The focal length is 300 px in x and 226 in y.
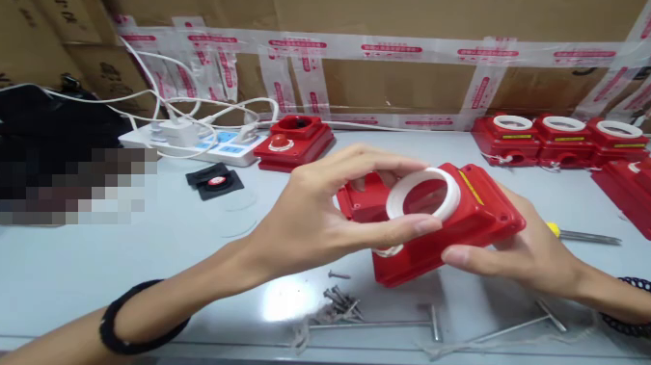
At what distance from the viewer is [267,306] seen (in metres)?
0.29

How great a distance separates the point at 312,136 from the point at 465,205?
0.31 meters

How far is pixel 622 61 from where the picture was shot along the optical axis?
0.32m

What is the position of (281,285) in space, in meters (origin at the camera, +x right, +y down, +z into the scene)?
(-0.034, 0.114, 0.309)

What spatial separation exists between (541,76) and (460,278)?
0.37m

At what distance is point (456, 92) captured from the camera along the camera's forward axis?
1.371 ft

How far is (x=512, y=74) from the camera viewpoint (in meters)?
0.37

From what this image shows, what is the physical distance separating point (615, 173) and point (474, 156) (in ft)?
0.58

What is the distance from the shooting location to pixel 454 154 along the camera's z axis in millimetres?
446

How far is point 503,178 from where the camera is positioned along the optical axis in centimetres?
38.8

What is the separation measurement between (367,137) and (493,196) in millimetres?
348

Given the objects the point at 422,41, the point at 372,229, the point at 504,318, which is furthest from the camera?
the point at 422,41

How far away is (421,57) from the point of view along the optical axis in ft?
1.21

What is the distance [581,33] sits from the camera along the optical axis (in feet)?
0.98

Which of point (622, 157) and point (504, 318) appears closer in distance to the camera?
point (504, 318)

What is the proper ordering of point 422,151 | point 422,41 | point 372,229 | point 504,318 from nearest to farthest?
point 372,229 → point 504,318 → point 422,41 → point 422,151

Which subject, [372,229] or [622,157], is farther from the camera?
[622,157]

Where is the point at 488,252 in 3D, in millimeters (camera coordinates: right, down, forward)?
(94, 53, 176)

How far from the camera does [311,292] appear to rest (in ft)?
0.97

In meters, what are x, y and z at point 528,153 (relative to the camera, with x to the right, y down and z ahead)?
(0.287, -0.049, 0.388)

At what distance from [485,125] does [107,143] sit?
0.59m

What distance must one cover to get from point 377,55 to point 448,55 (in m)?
0.10

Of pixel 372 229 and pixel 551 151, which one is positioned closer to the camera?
pixel 372 229
